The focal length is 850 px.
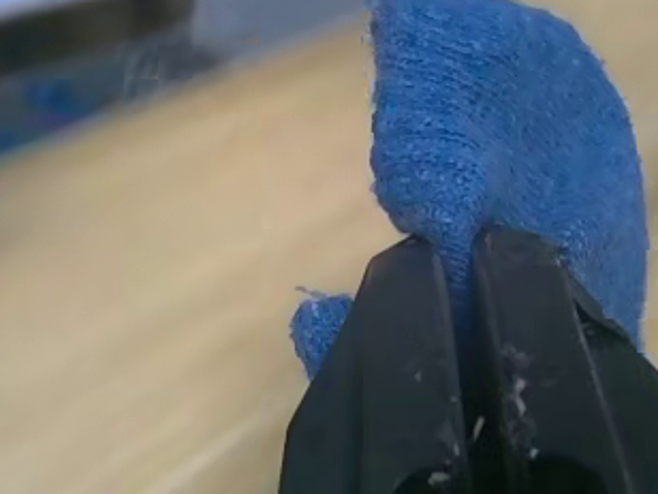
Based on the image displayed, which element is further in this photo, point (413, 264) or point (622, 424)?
point (413, 264)

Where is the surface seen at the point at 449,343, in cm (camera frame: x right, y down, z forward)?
(1.1, 0.8, 7.5)

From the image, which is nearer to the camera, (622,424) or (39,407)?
(622,424)

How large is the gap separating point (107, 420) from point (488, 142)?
0.163 meters

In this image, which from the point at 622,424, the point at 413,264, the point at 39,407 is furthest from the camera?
the point at 39,407

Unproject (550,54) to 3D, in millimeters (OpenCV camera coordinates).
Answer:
(32, -27, 117)

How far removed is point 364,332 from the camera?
7.8 centimetres

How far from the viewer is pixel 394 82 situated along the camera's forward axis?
4.13 inches

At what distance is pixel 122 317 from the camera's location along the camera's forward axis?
0.255 metres

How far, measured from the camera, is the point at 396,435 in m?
0.067

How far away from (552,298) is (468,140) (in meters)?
0.030

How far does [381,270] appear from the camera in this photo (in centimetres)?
9.0

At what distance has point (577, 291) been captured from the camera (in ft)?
0.269

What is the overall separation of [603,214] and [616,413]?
0.062 meters

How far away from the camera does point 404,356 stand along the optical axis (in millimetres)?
74

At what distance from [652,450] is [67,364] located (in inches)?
8.02

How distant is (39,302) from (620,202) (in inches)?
7.09

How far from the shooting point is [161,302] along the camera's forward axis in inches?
10.29

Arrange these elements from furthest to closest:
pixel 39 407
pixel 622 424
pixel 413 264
pixel 39 407, pixel 413 264, pixel 622 424

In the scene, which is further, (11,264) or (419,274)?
(11,264)

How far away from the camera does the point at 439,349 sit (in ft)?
0.243

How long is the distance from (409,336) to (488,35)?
0.051m

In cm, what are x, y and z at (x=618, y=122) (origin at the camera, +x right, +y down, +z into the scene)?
(4.5, -1.9, 12.8)
